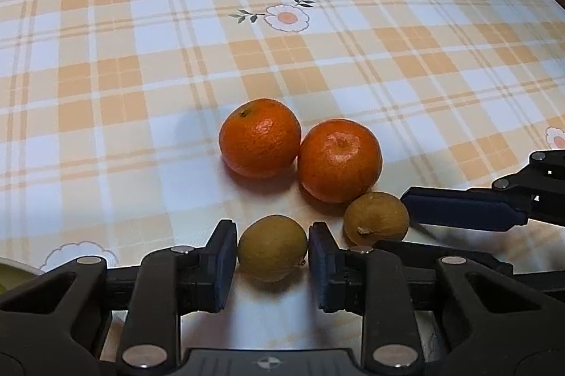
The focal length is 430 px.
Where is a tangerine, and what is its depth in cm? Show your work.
Location: (261, 136)
Opposite edges: (222, 158), (297, 120)
Apparent size = sqrt((297 - 222)^2 + (158 - 120)^2) = 84 px
Real size ≈ 3.8 cm
Distance = focal length * real size / apparent size = 430 * 3.8 / 84 = 19.5 cm
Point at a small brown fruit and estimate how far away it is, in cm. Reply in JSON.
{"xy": [375, 216], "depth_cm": 17.6}
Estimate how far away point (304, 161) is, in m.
0.189
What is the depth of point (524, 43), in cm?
32.4
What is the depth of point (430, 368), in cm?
5.5
